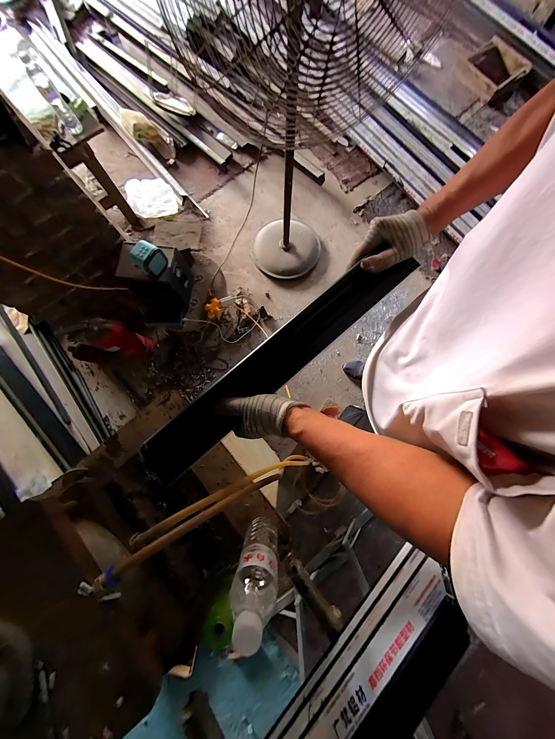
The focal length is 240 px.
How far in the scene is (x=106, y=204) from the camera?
53.63 inches

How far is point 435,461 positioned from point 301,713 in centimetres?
45.2

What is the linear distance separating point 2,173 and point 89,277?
1.305 ft

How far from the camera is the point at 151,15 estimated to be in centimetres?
158.4

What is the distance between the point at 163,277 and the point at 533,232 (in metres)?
0.94

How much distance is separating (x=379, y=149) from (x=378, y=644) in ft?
7.30

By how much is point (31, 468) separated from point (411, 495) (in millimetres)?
1787

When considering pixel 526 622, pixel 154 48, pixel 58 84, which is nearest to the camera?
pixel 526 622

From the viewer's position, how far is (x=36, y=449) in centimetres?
127.0

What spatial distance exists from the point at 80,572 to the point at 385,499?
30.2 cm

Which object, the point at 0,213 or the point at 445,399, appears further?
the point at 0,213

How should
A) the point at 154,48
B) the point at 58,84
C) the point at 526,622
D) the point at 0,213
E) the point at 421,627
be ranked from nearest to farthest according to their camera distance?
the point at 526,622 < the point at 421,627 < the point at 0,213 < the point at 58,84 < the point at 154,48

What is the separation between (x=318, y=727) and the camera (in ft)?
1.08

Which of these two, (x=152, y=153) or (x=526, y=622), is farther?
(x=152, y=153)

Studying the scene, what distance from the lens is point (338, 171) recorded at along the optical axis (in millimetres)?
1645

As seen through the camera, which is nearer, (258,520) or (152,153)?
(258,520)

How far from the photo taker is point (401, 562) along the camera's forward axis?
1.305 ft

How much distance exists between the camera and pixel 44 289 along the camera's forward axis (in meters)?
0.94

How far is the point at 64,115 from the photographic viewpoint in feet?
3.30

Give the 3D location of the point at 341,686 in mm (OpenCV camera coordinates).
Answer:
(91, 451, 340)

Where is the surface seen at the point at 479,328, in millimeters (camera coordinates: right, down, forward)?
(179, -36, 212)

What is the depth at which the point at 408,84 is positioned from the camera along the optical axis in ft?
5.23

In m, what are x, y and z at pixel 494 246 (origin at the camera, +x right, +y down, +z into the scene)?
(0.175, -0.099, 0.192)
